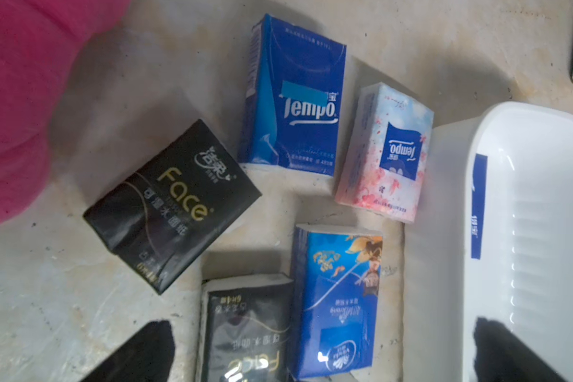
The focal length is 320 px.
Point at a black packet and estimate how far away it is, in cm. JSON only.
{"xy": [179, 202], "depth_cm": 14.5}
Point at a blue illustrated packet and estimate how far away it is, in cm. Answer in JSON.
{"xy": [335, 254], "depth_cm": 18.0}
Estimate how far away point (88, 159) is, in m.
0.149
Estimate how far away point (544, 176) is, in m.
0.280
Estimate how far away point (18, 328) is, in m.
0.136
